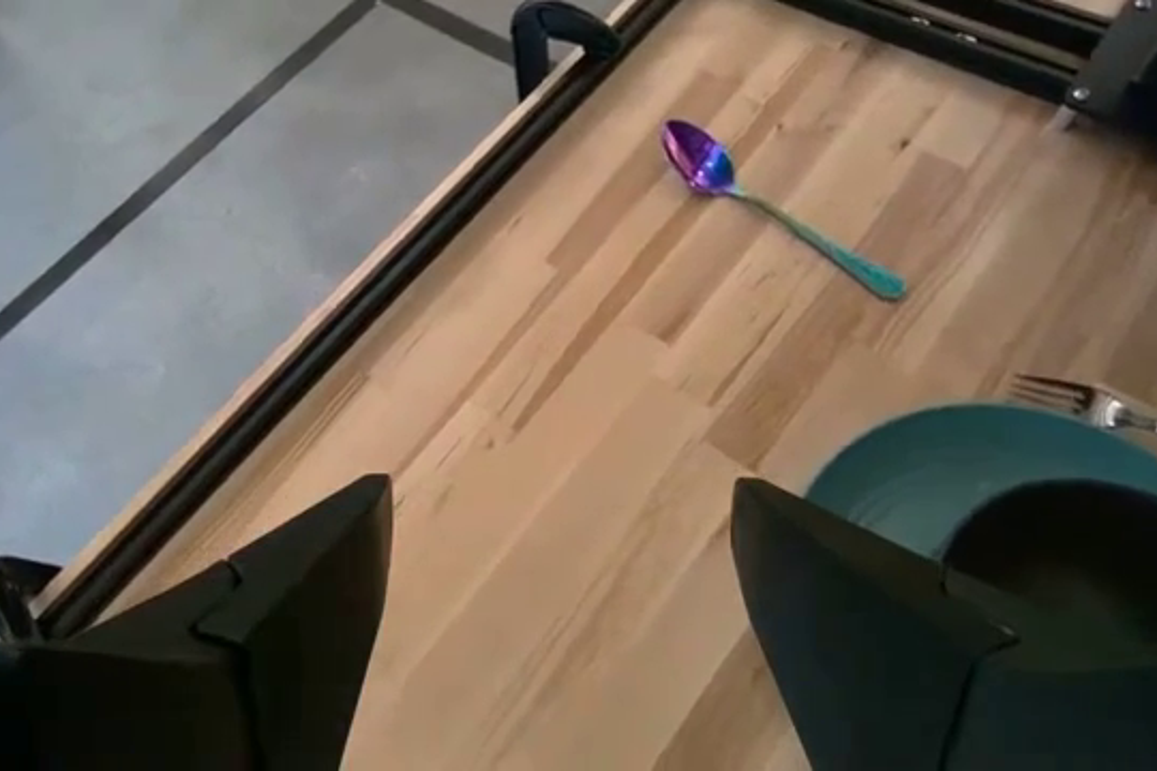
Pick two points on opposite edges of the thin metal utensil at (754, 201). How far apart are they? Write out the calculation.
Actual size ≈ 19.9 cm
Opposite edges: (662, 133), (885, 299)
Apparent size = √((885 − 662)² + (299 − 133)²) = 278 px
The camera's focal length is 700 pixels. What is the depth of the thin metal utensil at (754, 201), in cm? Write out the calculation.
Depth = focal length × actual size / apparent size = 700 × 19.9 / 278 = 50.1 cm
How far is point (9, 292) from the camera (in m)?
1.783
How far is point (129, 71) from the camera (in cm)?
203.0
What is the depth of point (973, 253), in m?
0.467
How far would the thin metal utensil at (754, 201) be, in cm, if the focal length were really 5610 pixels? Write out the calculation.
Depth = focal length × actual size / apparent size = 5610 × 19.9 / 278 = 401.6 cm
